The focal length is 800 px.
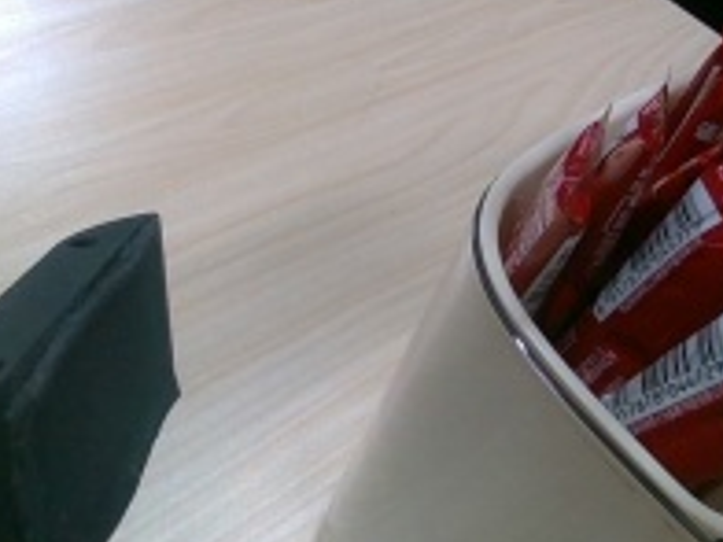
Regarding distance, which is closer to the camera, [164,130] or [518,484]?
[518,484]

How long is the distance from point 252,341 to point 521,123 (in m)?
0.206

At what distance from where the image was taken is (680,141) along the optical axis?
0.190 metres

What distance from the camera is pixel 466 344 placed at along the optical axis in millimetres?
147

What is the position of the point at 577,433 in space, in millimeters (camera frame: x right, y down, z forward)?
(34, 26, 128)

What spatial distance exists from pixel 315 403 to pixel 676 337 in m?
0.143

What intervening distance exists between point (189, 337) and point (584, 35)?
34.3 cm

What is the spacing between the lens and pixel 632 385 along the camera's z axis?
0.489 feet

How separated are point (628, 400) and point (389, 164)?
0.749 ft

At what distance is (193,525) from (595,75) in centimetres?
35.2

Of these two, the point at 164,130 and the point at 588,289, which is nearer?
the point at 588,289

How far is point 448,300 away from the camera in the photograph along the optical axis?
6.05 inches

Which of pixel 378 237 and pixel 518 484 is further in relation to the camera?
pixel 378 237

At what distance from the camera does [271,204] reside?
0.325m

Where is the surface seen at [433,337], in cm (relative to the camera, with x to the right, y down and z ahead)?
(1.4, 1.3, 16.1)

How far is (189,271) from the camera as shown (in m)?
0.292

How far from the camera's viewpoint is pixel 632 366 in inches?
6.43

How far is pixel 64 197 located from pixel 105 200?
14mm

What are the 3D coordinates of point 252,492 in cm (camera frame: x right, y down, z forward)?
(-3.3, 6.6, 24.7)

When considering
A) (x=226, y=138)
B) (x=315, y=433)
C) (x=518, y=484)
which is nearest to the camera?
(x=518, y=484)

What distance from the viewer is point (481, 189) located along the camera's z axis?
368 mm

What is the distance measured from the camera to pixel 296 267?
12.08 inches

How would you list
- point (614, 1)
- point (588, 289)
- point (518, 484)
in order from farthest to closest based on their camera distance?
point (614, 1) → point (588, 289) → point (518, 484)
